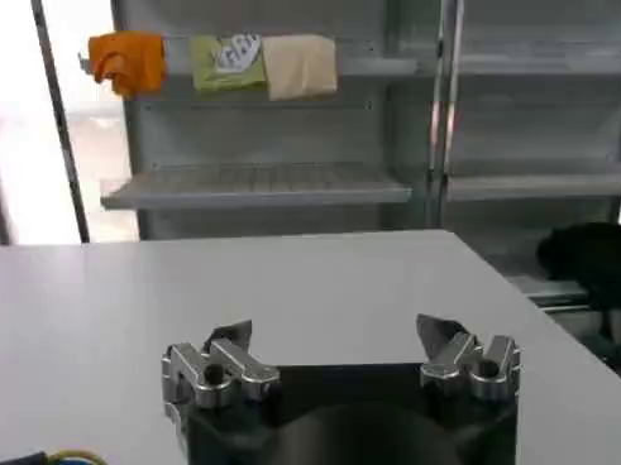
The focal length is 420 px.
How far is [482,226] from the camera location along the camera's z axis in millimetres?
1701

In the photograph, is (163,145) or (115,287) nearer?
(115,287)

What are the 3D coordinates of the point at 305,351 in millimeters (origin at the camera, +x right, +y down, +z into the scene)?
(-5, 117, 407)

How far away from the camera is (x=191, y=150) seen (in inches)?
61.28

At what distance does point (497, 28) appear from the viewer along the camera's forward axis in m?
1.50

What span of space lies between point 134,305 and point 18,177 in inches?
65.83

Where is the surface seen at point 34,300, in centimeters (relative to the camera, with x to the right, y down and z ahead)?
(-33.5, 8.2, 51.8)

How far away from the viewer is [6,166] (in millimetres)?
1780

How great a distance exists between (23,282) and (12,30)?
152.9cm

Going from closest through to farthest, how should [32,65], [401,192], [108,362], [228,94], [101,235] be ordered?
[108,362] → [401,192] → [228,94] → [32,65] → [101,235]

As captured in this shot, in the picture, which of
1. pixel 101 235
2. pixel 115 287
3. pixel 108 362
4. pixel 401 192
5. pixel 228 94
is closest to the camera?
pixel 108 362

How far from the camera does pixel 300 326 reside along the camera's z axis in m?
0.45

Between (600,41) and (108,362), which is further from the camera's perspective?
(600,41)

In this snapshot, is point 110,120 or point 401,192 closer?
point 401,192

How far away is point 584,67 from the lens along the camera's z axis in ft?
3.96

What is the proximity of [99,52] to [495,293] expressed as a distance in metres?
1.11

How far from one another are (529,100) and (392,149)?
57.6 cm

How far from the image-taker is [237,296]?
0.52 metres

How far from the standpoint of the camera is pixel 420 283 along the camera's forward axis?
1.771 feet

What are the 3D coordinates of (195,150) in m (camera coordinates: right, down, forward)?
(-0.420, -0.298, 1.557)

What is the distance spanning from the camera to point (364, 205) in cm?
161.5

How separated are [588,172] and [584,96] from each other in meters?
0.33

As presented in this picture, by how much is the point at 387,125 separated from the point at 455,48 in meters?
0.51
